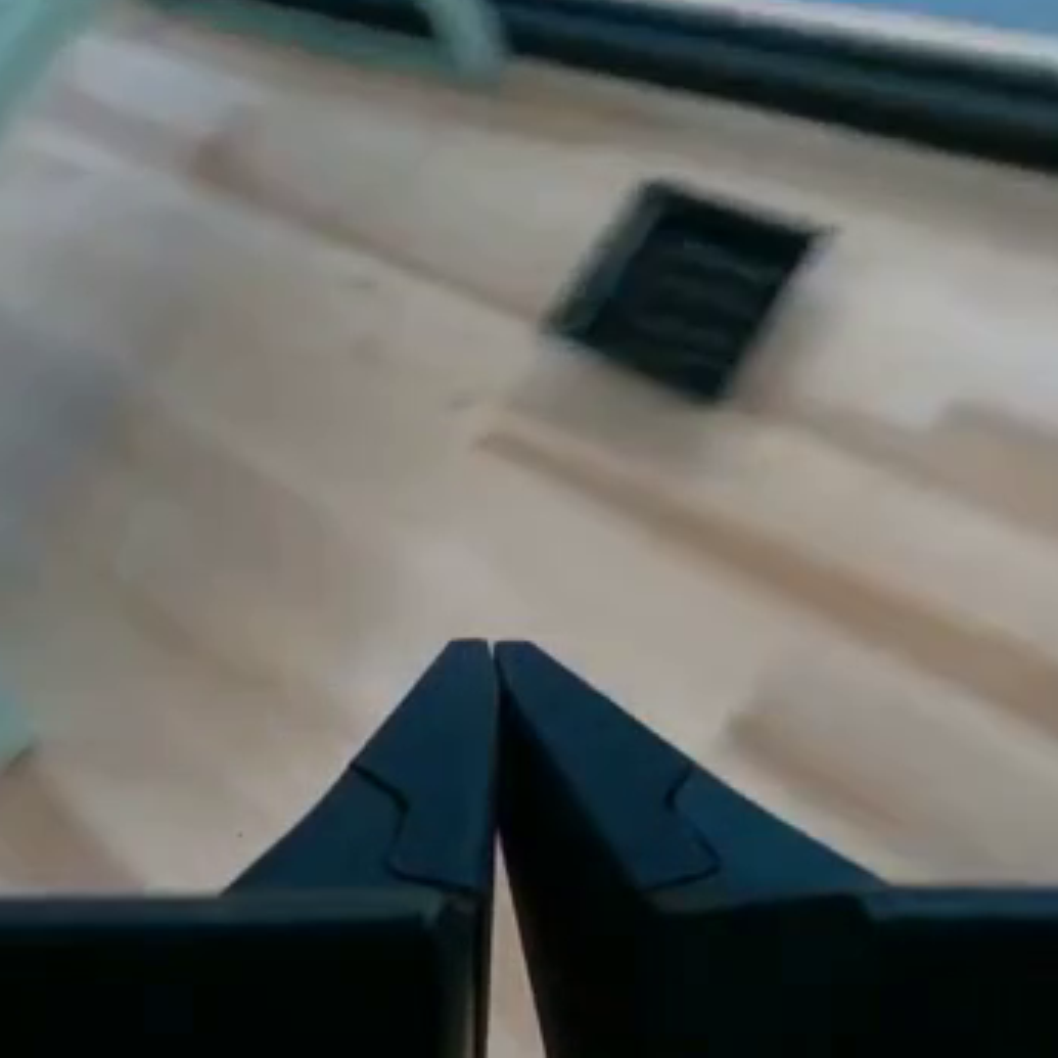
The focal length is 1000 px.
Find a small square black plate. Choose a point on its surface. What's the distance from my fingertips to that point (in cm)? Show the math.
Where the fingertips would meet: pixel (506, 676), depth ≈ 10.9 cm
Small square black plate: pixel (673, 302), depth ≈ 30.2 cm
Forward = object depth - fingertip depth = 30.2 - 10.9 = 19.3 cm
Right of the fingertips ≈ 7.0 cm
Down from the fingertips ≈ -8.1 cm
Straight-line distance = sqrt(forward^2 + right^2 + down^2) = sqrt(19.3^2 + 7.0^2 + (-8.1)^2) = 22.1 cm
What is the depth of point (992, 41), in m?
0.282
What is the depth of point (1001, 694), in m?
0.233
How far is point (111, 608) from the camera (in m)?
0.369
